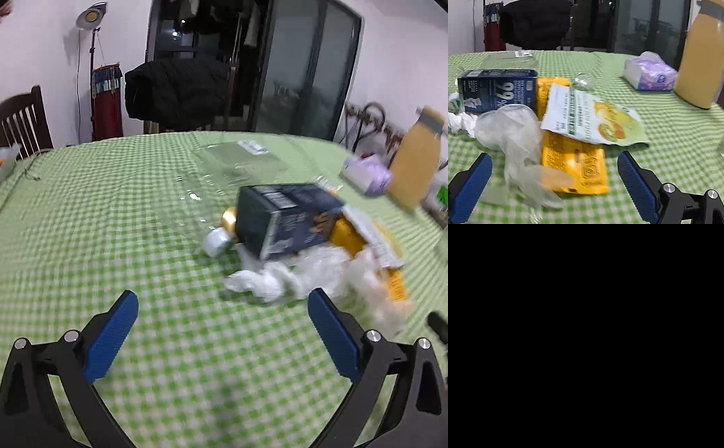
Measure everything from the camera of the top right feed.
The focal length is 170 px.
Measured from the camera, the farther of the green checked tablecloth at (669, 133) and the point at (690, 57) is the point at (690, 57).
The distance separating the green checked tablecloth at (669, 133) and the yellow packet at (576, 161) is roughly 18.9 cm.
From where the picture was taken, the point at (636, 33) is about 205.7 cm away.
